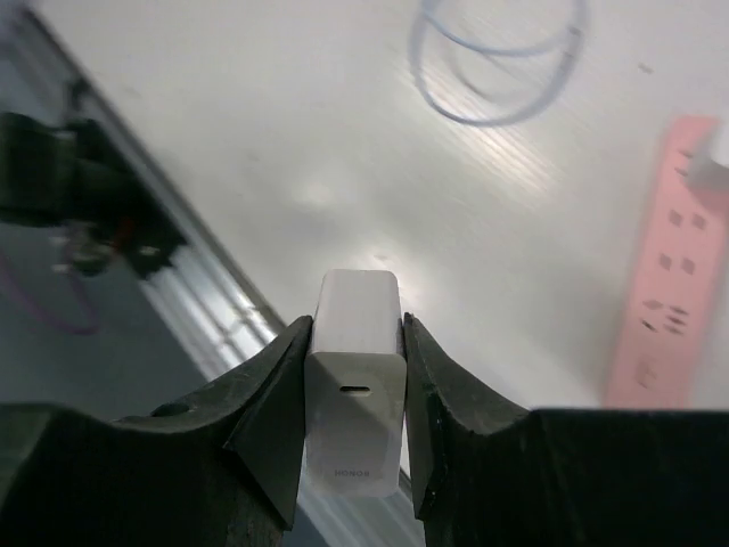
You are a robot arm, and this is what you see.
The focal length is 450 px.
How far does point column 367, row 23 lie from the point of view of this shot? No need to be exact.
39 centimeters

point column 237, row 80 further from lens than point column 338, row 430
True or false?
true

Compute the depth of point column 363, row 512 in camera coordinates. No need to be exact.
39 centimeters

